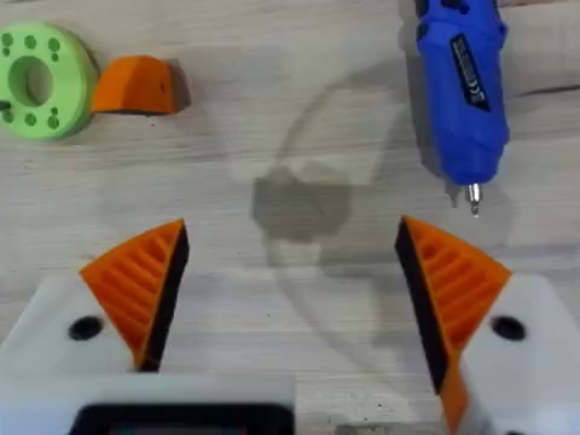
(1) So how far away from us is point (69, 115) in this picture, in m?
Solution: roughly 0.336 metres
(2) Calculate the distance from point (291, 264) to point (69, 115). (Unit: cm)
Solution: roughly 20.7 centimetres
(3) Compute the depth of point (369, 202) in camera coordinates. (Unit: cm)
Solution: roughly 34.1 centimetres
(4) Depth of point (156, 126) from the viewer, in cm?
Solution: roughly 35.0 centimetres
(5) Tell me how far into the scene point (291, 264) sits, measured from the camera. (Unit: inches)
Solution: roughly 14.1 inches
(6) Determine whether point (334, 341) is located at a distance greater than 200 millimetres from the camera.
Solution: yes
